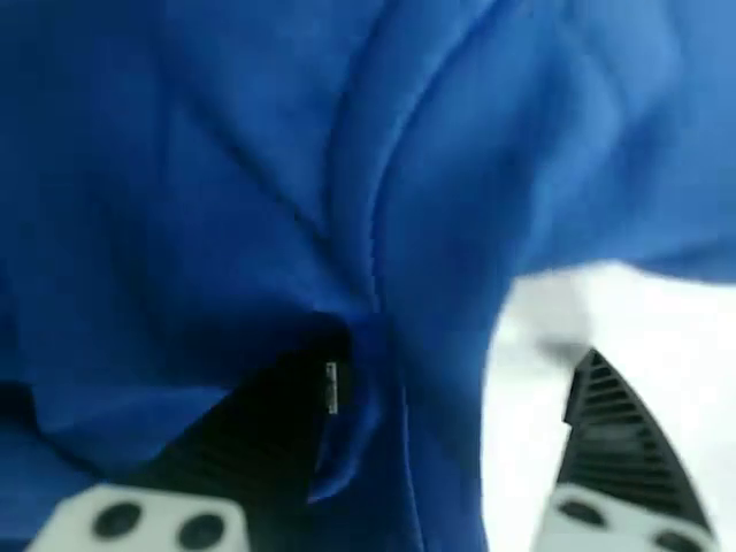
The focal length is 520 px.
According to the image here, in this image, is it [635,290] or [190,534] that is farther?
[635,290]

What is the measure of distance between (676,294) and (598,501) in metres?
0.05

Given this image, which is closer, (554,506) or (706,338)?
(554,506)

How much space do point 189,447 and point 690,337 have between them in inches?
4.12

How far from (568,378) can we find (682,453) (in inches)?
1.61

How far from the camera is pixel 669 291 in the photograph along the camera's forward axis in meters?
0.11

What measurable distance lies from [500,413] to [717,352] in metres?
0.05

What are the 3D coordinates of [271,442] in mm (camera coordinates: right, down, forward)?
(-19, 30, 93)

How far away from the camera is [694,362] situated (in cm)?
11.8

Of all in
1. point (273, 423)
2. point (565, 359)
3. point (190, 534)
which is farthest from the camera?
point (565, 359)

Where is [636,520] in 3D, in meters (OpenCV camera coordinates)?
(0.036, 0.035, 0.074)

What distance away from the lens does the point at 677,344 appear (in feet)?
0.38

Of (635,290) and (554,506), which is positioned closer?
(554,506)

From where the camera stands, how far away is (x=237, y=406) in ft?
0.33

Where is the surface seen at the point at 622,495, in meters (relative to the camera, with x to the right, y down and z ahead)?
(0.037, 0.033, 0.079)

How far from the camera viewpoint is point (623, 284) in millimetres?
108

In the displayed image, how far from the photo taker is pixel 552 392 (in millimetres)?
126

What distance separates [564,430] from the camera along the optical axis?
0.434 feet

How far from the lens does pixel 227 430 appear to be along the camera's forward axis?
0.307 feet

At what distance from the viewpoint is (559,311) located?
0.11 meters

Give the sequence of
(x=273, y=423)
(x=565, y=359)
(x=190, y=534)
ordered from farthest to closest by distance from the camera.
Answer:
(x=565, y=359) → (x=273, y=423) → (x=190, y=534)
